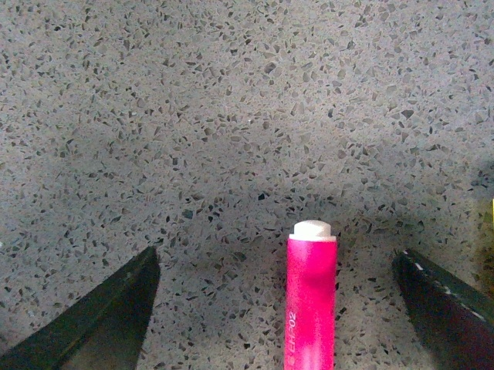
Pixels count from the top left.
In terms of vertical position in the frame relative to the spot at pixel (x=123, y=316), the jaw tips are further up.
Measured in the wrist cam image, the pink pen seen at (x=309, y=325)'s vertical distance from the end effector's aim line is 0.7 cm down.
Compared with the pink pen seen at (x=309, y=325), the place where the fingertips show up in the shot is higher.
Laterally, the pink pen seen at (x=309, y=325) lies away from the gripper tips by 1.0 cm right.
